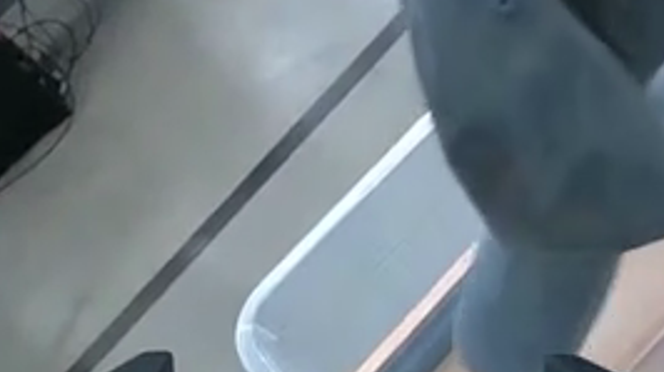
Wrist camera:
[request] Quick one: depth of the spot at [295, 190]? Round it.
[reply] 7 ft
[request] Estimate the camera's range to the spot at [190, 255]. Round it.
[reply] 7 ft
[request] In terms of depth, which comes first from the camera: the spot at [235, 143] or the spot at [41, 6]?
[reply] the spot at [235, 143]
[request] If I'm looking through this camera, how far away is the spot at [53, 93]? Round it.
[reply] 9 ft
[request] The spot at [143, 315] and the spot at [413, 220]: which one is nearer to the camera?
[reply] the spot at [413, 220]
[request] need distance the spot at [143, 315] to the spot at [235, 143]
Round it.
[reply] 2 ft
